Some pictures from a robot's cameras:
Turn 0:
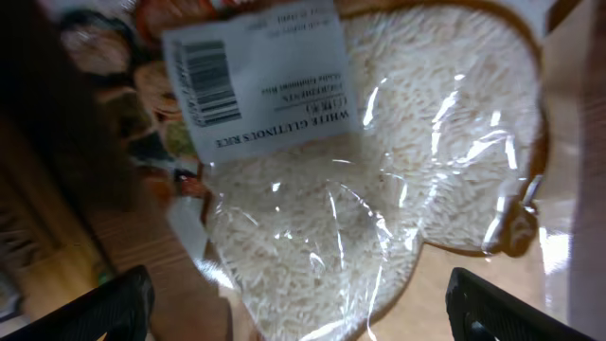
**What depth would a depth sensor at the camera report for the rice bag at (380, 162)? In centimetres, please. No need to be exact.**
I'd estimate 10 centimeters.

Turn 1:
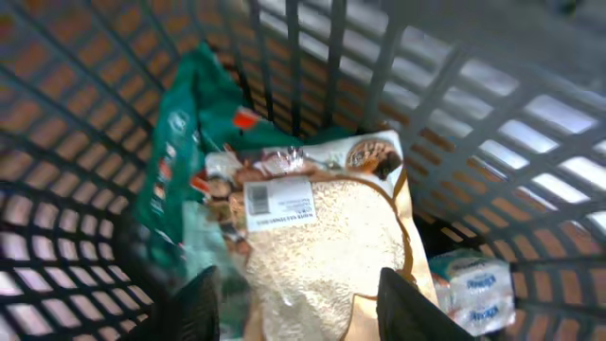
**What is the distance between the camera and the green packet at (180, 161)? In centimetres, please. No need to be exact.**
I'd estimate 27 centimeters.

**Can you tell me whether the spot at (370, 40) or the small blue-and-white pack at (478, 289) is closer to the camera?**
the spot at (370, 40)

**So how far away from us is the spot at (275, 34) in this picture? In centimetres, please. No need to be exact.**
About 24 centimeters.

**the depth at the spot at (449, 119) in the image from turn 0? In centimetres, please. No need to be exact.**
Close to 10 centimeters.

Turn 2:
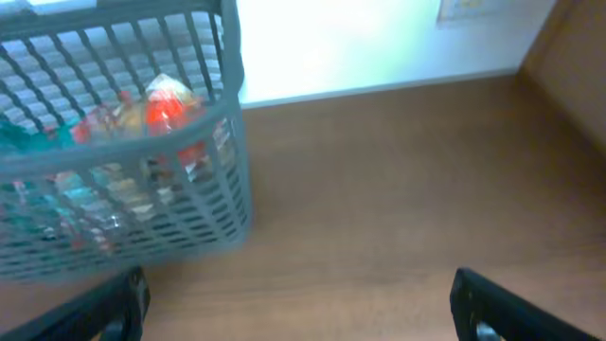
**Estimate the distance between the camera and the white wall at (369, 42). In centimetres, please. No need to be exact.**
60 centimeters.

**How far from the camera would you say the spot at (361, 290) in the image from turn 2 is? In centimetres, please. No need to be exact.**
The depth is 41 centimeters.

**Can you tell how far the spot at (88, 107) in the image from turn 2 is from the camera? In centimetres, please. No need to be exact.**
Roughly 49 centimeters.

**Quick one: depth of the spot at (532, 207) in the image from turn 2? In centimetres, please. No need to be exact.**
46 centimeters.

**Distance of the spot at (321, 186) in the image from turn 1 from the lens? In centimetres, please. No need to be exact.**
Roughly 21 centimeters from the viewpoint.

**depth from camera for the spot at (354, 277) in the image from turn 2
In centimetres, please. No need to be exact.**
The spot at (354, 277) in the image from turn 2 sits about 42 centimeters away.

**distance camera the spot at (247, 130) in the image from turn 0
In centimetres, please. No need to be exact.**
The camera is 9 centimeters from the spot at (247, 130) in the image from turn 0.

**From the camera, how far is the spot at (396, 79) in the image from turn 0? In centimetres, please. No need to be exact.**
I'd say 9 centimeters.

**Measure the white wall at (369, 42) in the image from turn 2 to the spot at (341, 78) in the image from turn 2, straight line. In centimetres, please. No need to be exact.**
I'd say 9 centimeters.

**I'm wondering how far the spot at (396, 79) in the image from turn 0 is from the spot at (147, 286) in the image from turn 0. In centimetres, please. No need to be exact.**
roughly 10 centimeters

